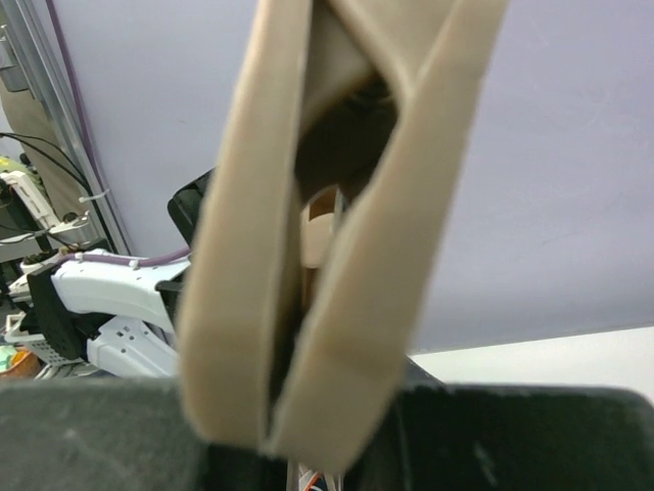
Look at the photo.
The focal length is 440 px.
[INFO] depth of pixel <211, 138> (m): 0.67
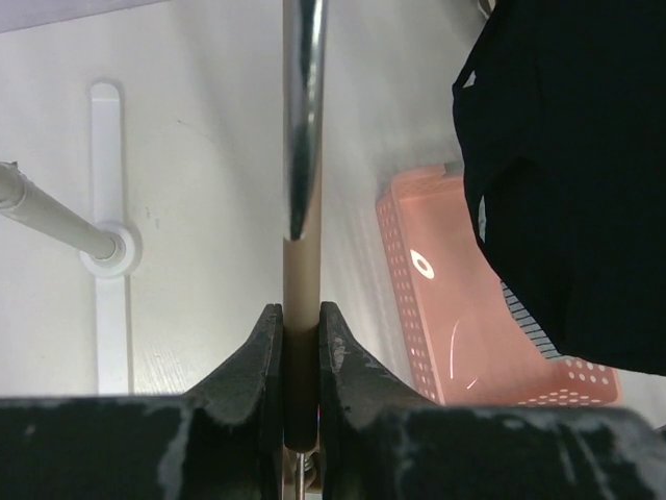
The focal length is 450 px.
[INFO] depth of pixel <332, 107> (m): 0.55
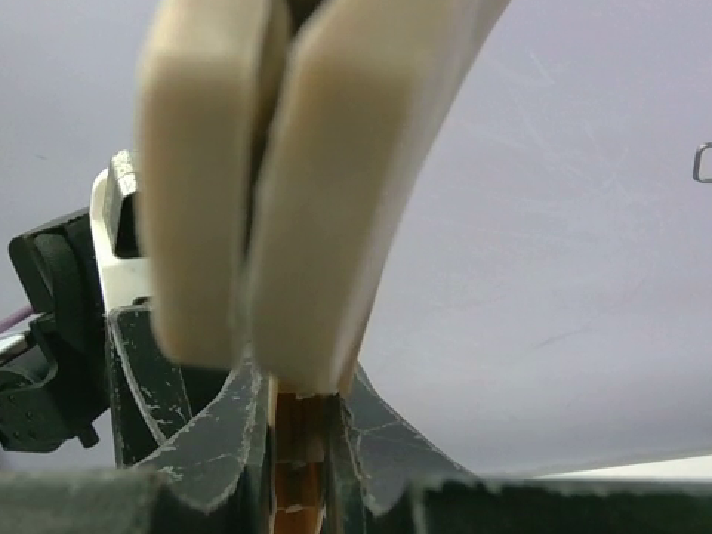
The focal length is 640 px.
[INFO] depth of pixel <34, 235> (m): 0.30
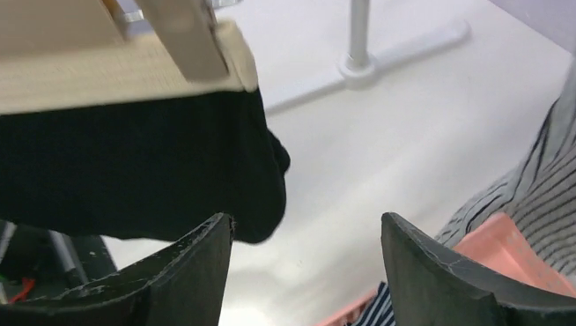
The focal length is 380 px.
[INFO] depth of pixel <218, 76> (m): 0.17
